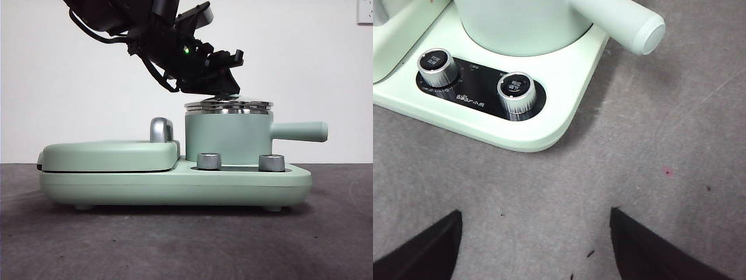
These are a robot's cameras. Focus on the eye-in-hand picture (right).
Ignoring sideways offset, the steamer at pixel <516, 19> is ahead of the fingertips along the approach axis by 0.189 metres.
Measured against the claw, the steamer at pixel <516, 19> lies left.
